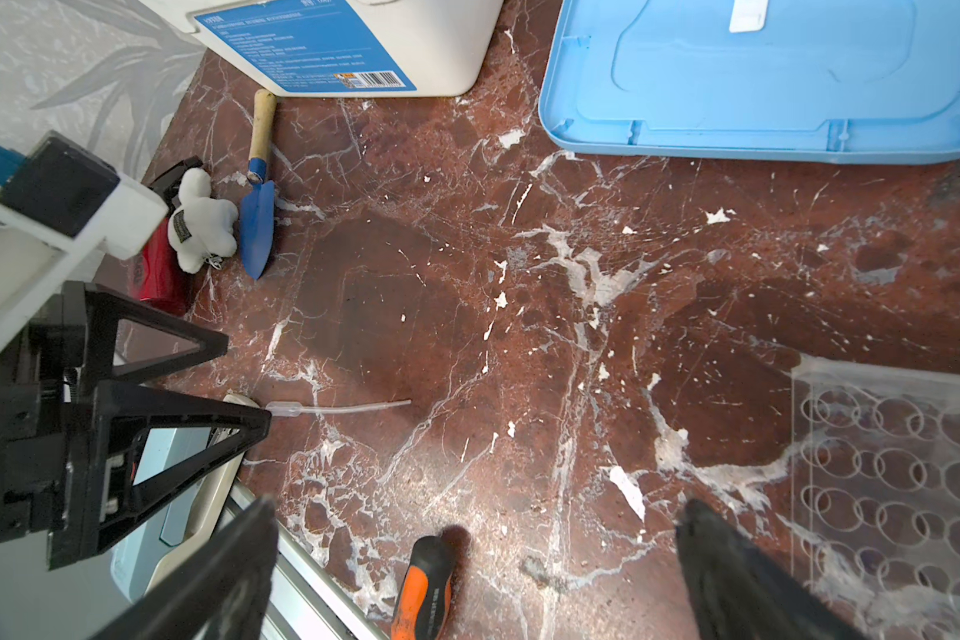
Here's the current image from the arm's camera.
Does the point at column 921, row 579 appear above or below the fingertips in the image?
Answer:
below
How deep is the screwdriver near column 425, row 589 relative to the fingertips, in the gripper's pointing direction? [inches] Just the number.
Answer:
3
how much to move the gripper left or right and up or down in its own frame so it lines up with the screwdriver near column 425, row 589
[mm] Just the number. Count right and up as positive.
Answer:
(-25, -160)
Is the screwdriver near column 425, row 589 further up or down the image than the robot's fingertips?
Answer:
down
